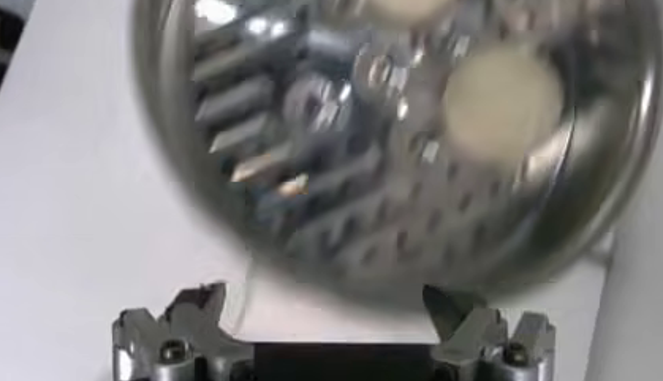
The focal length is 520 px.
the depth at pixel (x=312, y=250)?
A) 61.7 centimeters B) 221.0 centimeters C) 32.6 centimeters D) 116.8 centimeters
C
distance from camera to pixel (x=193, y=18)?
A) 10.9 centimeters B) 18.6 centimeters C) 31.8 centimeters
C
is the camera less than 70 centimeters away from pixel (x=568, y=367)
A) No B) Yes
B
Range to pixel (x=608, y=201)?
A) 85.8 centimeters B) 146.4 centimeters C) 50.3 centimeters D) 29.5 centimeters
D
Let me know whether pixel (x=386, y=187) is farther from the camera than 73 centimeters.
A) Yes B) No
B
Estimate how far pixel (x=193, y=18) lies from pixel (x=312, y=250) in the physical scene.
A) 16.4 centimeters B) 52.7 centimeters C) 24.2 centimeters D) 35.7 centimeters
A
